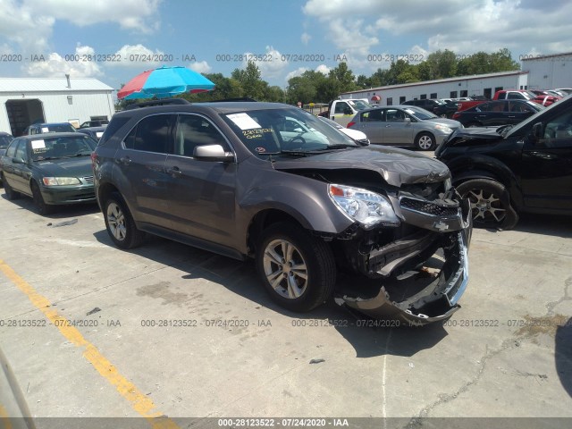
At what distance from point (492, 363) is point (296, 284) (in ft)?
5.29

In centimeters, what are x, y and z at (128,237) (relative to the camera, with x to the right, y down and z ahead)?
(-212, 31, 589)

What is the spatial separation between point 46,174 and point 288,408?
24.9 feet

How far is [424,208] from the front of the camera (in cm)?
360

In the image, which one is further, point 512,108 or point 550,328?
point 512,108

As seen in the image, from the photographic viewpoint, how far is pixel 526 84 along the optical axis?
4809cm

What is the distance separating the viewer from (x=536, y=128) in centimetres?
557

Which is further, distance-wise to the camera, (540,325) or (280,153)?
(280,153)

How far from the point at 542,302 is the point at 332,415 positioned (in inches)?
95.3

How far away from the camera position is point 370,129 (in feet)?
51.5

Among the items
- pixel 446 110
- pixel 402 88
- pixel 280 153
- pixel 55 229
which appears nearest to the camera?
pixel 280 153

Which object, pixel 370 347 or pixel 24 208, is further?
pixel 24 208

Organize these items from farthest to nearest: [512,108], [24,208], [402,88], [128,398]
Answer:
[402,88], [512,108], [24,208], [128,398]

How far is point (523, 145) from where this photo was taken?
568 cm

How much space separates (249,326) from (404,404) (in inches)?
58.4

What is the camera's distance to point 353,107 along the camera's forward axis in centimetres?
2003

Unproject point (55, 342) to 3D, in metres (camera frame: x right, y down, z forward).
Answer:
(-1.94, 1.08, 3.69)

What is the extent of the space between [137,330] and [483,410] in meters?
2.77

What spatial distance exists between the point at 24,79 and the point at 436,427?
44.1m

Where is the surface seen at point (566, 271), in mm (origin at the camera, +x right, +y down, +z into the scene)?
(2915, 590, 4562)

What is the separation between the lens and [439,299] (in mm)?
3316

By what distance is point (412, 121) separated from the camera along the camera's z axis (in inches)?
586

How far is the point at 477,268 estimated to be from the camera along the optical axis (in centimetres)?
477
